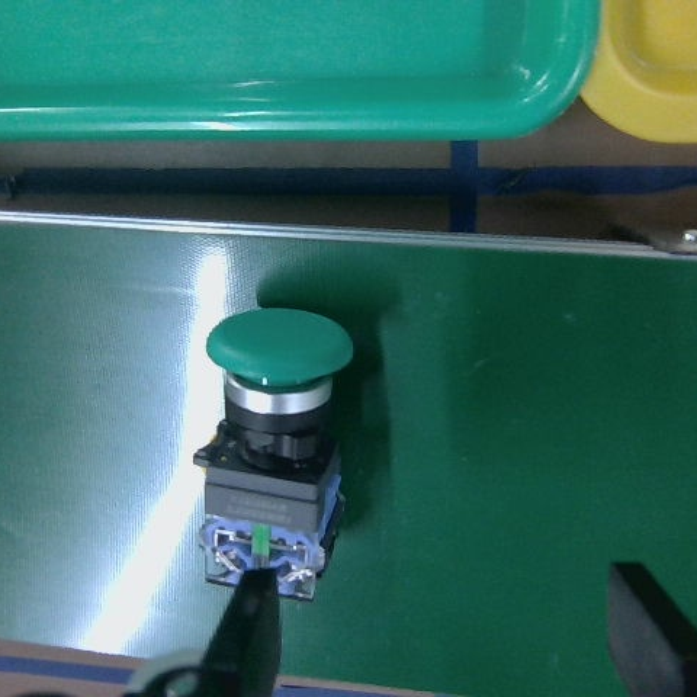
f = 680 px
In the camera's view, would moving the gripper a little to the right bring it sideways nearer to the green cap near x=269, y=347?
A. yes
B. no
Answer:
B
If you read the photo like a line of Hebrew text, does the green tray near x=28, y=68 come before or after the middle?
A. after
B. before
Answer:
A
